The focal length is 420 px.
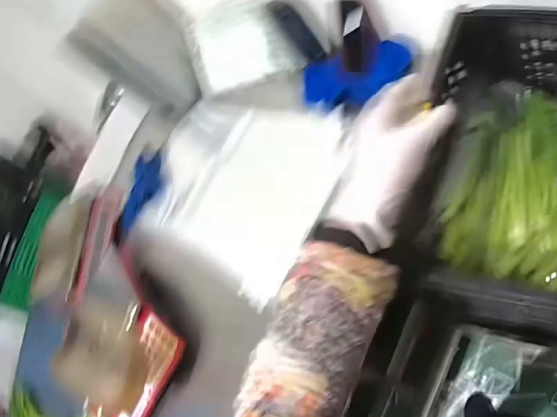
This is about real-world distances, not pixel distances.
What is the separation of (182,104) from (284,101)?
0.370 metres

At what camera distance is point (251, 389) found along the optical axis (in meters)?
0.310

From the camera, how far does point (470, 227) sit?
0.526 metres

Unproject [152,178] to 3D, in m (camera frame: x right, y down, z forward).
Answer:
(-0.326, -0.077, 1.046)

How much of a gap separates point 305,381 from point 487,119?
1.484ft

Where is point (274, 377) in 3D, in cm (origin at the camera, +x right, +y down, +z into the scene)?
(-0.8, 12.6, 30.3)

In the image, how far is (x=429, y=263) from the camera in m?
0.535

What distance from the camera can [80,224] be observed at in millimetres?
1045

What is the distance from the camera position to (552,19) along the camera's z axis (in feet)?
1.444

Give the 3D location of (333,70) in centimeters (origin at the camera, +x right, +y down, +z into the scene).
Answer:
(9.6, -27.0, 79.2)

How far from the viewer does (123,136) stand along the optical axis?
4.103 ft

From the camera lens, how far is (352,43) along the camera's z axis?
73.1 centimetres

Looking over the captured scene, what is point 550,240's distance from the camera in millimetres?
458

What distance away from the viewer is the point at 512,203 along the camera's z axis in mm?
492
